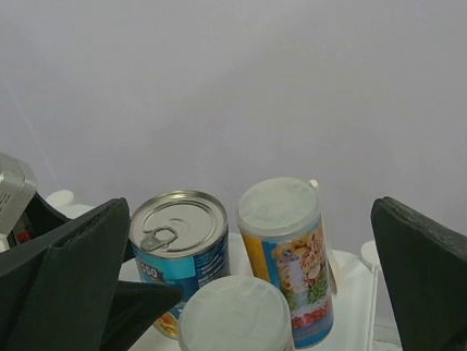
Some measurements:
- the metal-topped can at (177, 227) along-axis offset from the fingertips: 10.0 centimeters
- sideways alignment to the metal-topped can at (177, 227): Left: 6.3 centimeters
